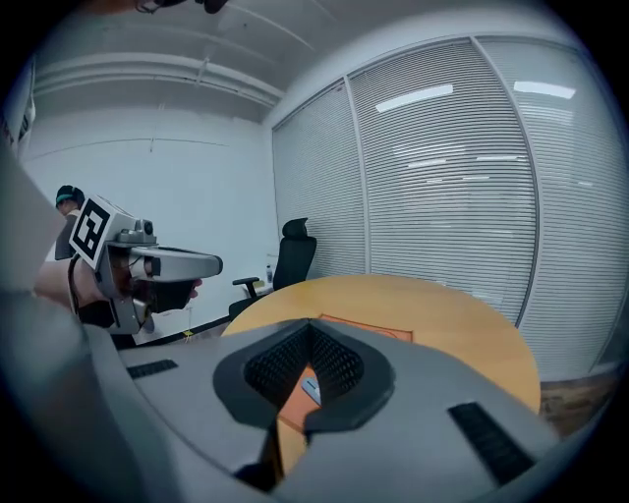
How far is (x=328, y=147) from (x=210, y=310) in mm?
2069

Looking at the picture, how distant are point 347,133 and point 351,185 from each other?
435mm

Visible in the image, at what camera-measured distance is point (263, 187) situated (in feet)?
6.04

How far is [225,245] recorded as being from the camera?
154.9 centimetres

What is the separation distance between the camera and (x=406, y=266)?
2.882ft

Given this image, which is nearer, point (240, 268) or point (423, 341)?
point (423, 341)

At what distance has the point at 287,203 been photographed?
1.58 meters

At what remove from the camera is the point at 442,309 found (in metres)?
0.44

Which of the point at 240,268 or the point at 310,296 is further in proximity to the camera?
the point at 240,268

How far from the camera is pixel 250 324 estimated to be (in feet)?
1.53

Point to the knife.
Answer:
[310,389]

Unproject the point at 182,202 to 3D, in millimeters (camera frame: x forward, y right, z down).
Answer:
(1179, -1342, -465)

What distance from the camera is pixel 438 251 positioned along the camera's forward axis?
2.394 feet

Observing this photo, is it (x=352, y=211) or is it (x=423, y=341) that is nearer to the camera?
(x=423, y=341)

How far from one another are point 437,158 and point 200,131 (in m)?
2.23

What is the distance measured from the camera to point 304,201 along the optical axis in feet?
4.62

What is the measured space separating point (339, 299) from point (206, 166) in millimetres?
1851

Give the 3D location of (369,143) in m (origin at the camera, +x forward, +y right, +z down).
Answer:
(0.887, 0.386, -0.740)
